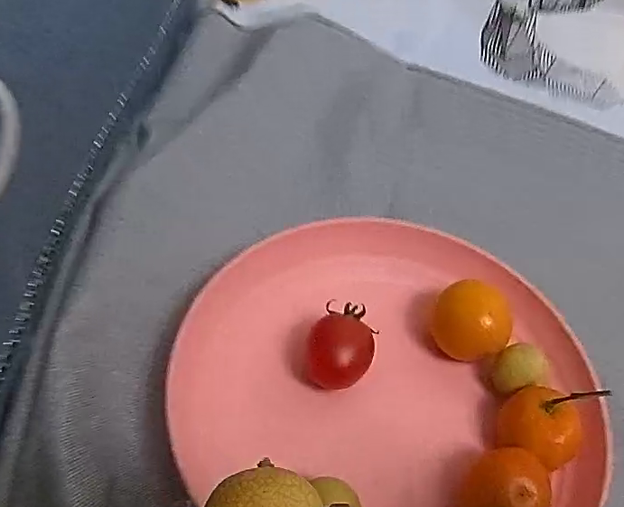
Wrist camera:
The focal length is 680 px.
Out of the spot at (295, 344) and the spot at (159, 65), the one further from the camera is the spot at (159, 65).
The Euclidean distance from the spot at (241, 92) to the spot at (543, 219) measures 20.0 centimeters.
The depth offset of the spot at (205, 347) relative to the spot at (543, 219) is -11.9 centimeters.
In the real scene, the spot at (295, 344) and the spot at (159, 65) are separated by 21.1 centimeters, point to point.
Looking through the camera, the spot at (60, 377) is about 25.5 centimeters away.
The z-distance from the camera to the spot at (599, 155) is 45.7 centimeters.
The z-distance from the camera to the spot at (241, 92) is 40.5 centimeters.
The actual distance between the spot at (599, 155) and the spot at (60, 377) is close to 39.0 centimeters.
